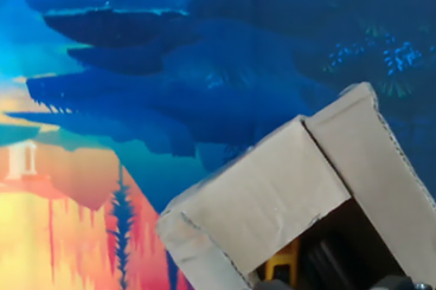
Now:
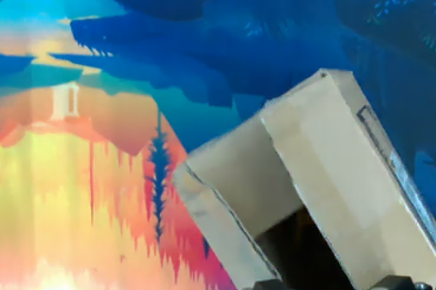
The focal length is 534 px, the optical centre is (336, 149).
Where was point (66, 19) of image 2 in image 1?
[22, 77]
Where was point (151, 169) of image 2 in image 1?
[113, 223]
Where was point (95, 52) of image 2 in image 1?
[53, 109]
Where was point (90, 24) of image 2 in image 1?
[47, 81]
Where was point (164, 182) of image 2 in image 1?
[127, 235]
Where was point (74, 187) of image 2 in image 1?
[32, 247]
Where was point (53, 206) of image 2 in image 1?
[11, 268]
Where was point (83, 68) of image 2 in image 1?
[40, 125]
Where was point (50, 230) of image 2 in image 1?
out of view
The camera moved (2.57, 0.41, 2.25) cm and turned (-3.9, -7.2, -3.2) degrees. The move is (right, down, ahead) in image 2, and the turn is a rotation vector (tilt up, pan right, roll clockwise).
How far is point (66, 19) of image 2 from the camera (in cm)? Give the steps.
In image 1: (22, 77)
Lens distortion: small
Without the rotation = (22, 77) rotated by (3.9, 7.2, 3.2) degrees = (109, 30)
Disparity in x = 109 - 66 = 43 px
Pixels from centre = 109 - 336 = -227 px
Depth = (focal length * move right - pixels from centre * move ahead) / disparity = (534 * 2.57 - (-227) * 2.25) / 43 = (1372.38 - (-510.75)) / 43 = 1883.13 / 43 = 43.8 cm
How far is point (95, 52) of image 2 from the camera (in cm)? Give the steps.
In image 1: (53, 109)
Lens distortion: small
Without the rotation = (53, 109) rotated by (3.9, 7.2, 3.2) degrees = (136, 62)
Disparity in x = 136 - 95 = 41 px
Pixels from centre = 136 - 336 = -200 px
Depth = (focal length * move right - pixels from centre * move ahead) / disparity = (534 * 2.57 - (-200) * 2.25) / 41 = (1372.38 - (-450)) / 41 = 1822.38 / 41 = 44.4 cm
